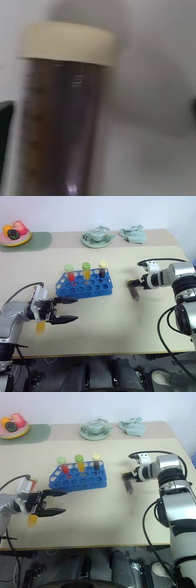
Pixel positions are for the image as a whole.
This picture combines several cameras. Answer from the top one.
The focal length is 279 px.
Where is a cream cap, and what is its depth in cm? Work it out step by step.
Location: (68, 41)
Edges: (20, 38), (116, 47)
Size in the image = sqrt((116 - 20)^2 + (47 - 38)^2) = 96 px
Real size ≈ 3.4 cm
Depth = focal length * real size / size in the image = 279 * 3.4 / 96 = 9.9 cm
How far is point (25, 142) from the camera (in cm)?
9.5
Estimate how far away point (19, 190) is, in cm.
9.3
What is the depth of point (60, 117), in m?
0.093
